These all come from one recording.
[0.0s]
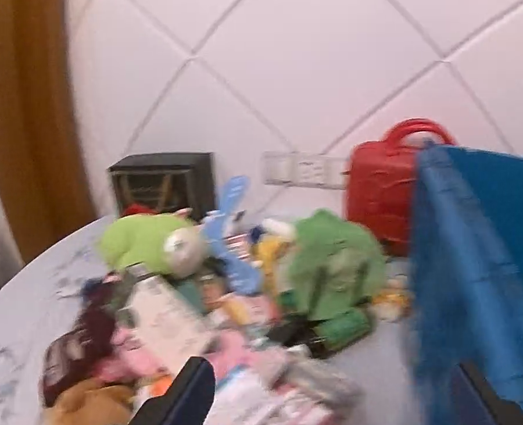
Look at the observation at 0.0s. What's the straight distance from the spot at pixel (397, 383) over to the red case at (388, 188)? 369mm
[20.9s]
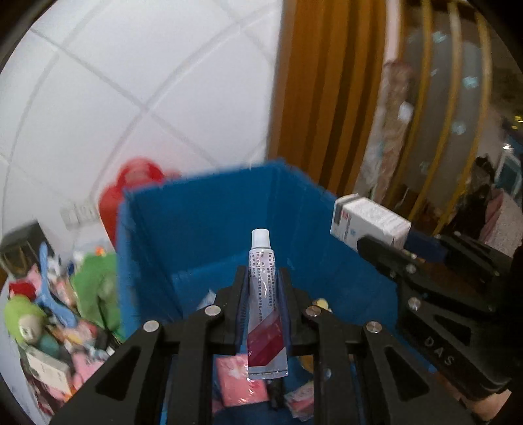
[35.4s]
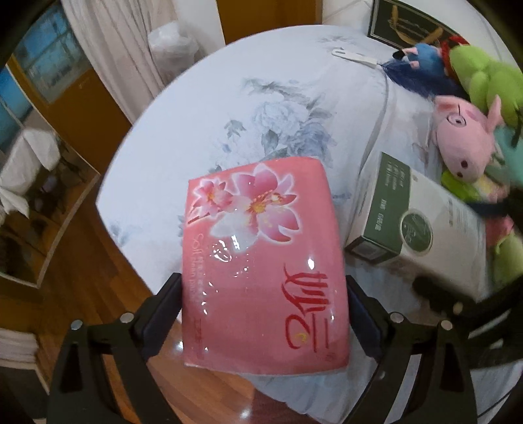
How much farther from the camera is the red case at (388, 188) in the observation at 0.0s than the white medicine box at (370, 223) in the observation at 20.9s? 547mm
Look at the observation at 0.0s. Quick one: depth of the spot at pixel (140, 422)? 77mm
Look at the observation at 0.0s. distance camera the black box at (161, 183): 871mm
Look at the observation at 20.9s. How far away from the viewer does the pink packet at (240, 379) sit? 306mm
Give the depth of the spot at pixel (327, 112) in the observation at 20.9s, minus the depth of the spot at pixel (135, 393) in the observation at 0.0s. 185mm
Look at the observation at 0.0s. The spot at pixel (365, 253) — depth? 593mm
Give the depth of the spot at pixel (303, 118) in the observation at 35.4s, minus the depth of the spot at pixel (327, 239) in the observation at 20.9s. -222mm
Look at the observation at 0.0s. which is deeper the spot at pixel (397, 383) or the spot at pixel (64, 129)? the spot at pixel (64, 129)
